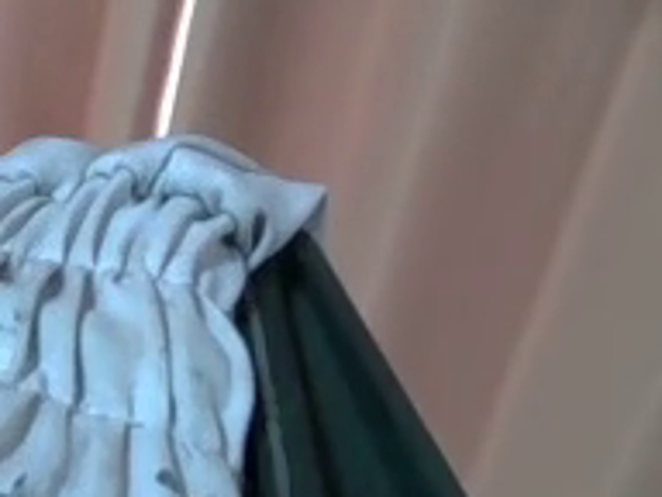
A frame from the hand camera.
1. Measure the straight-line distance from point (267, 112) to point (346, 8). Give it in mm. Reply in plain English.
Estimated: 103 millimeters.
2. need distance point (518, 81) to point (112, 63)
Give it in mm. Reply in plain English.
About 319 millimeters.
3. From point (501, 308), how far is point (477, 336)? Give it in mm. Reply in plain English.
They're about 27 millimeters apart.
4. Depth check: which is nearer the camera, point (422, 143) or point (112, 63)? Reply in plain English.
Point (422, 143) is closer to the camera.
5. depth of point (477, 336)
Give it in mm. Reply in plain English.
About 798 millimeters.
